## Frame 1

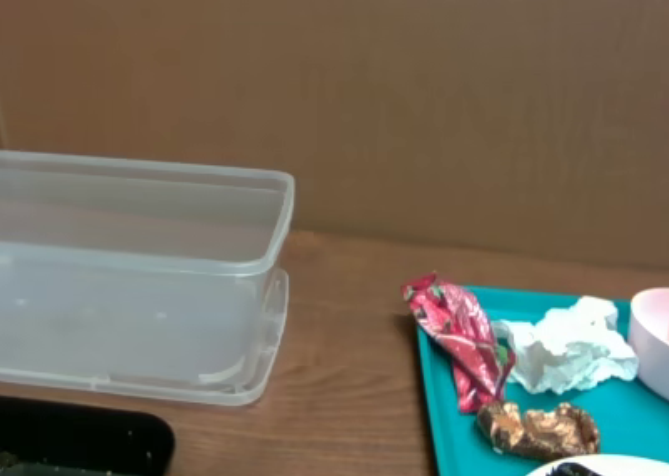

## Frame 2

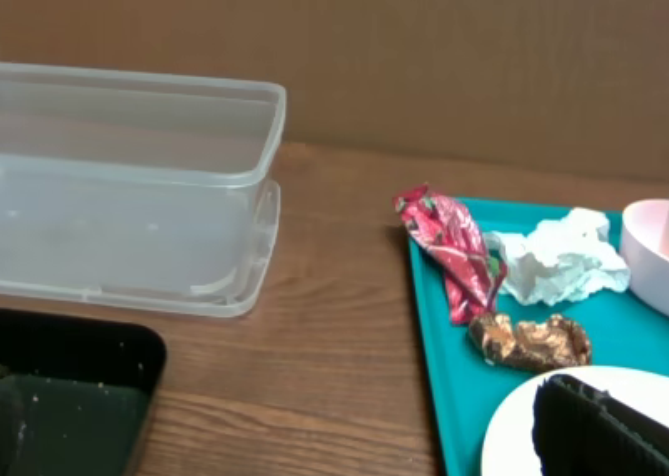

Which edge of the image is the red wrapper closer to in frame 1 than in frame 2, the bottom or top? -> Bottom.
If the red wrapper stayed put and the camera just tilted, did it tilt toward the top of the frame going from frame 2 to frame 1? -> Yes.
